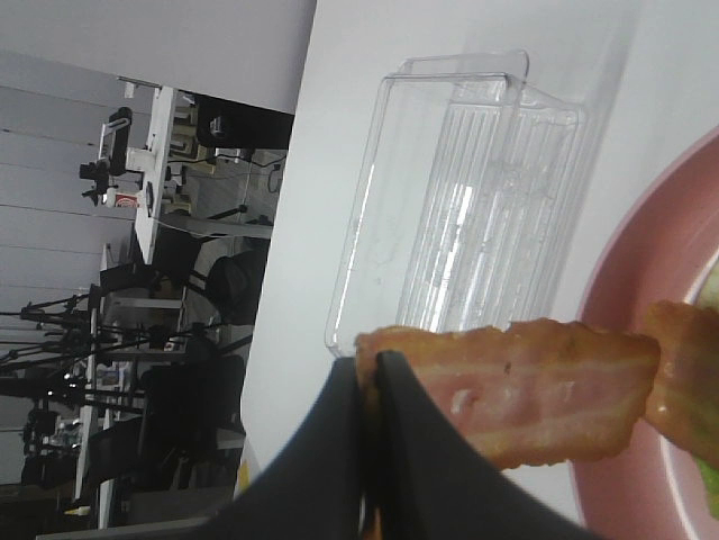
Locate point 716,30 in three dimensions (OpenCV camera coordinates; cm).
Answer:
(13.7, -8.4, 21.7)

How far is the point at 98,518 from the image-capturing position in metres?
2.574

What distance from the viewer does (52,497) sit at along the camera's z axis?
134.05 inches

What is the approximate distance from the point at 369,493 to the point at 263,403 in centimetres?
58.3

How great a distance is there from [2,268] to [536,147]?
5.066m

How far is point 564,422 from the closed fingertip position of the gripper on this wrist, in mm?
77

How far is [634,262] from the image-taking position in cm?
20.6

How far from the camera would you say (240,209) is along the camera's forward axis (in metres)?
3.354

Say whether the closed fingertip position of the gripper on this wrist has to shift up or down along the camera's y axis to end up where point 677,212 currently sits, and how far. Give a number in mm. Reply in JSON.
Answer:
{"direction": "up", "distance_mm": 44}

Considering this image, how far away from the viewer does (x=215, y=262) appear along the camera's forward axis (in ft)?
8.661

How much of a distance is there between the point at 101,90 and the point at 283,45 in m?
4.083

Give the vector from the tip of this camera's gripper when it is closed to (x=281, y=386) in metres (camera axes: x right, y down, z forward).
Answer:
(-0.083, 0.113, 0.477)

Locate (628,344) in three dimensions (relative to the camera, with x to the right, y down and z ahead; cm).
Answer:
(8.5, 3.0, 17.9)

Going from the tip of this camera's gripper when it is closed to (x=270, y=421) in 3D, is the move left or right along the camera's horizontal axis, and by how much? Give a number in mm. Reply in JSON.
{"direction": "left", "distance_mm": 97}

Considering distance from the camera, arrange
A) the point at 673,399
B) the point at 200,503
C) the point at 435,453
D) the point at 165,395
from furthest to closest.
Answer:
the point at 200,503 → the point at 165,395 → the point at 673,399 → the point at 435,453

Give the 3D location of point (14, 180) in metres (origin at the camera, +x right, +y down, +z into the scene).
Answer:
(-2.561, -0.514, 4.210)

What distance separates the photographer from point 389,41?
1.520 feet

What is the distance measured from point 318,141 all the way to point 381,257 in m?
0.233

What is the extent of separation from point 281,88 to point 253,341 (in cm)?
31.0

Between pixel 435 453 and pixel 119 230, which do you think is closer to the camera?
pixel 435 453

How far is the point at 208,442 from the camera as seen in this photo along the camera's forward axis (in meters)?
2.057

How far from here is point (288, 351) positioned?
1.942 ft

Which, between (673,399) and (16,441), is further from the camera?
(16,441)

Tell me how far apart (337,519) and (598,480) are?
0.177 metres

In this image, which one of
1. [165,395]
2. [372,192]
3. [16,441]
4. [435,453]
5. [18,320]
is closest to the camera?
[435,453]

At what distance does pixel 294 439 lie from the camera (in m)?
0.084

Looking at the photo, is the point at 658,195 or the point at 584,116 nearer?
the point at 658,195
